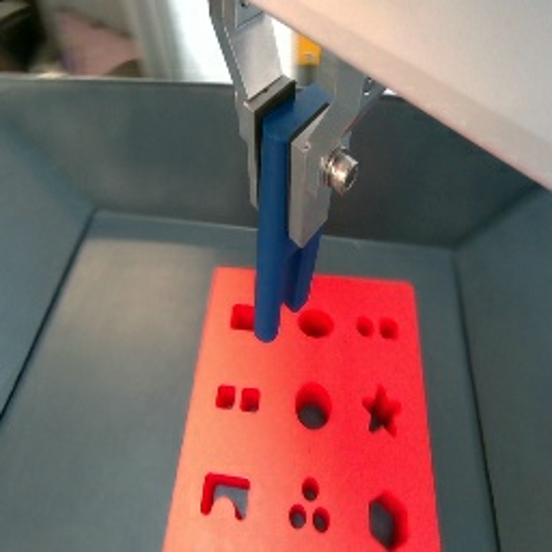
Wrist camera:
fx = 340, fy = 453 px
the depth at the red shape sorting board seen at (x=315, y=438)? 31.4 centimetres
